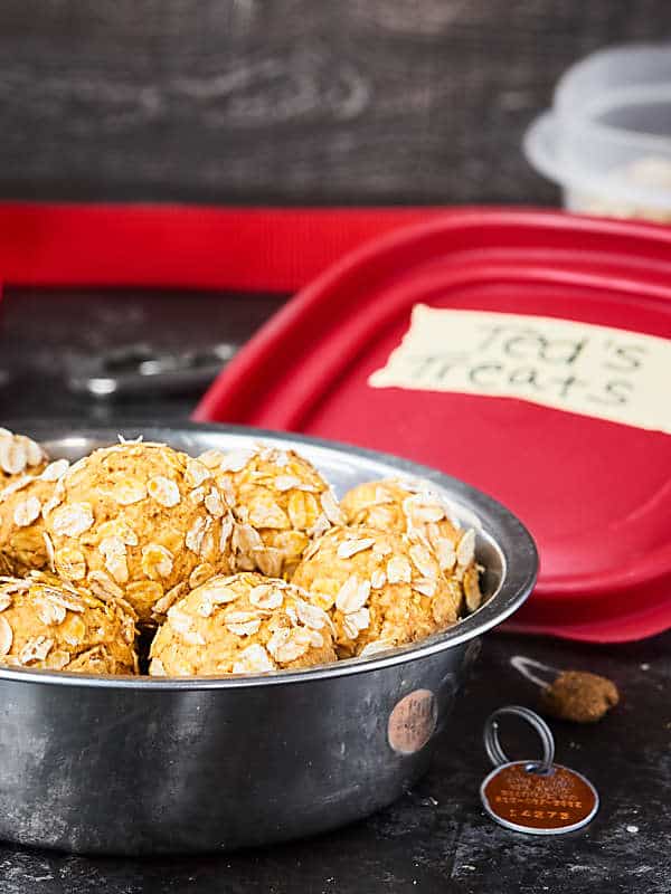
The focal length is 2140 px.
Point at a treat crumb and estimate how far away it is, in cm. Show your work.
Pixel: (579, 696)
Edges: (541, 698), (618, 694)
Span in the image = sqrt((618 - 541)**2 + (698 - 694)**2) = 77 px
Actual span ~ 1.9 cm
Distance from the camera = focal length * actual span / span in the image = 2140 * 1.9 / 77 = 52.8 cm
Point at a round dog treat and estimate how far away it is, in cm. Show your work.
Pixel: (139, 524)
Edges: (49, 509), (228, 542)
Span in the image = sqrt((228 - 49)**2 + (542 - 509)**2) = 182 px
Actual span ~ 3.9 cm
Distance from the camera = focal length * actual span / span in the image = 2140 * 3.9 / 182 = 45.9 cm
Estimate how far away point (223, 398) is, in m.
0.650
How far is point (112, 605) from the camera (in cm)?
45.4
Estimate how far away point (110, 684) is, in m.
0.416
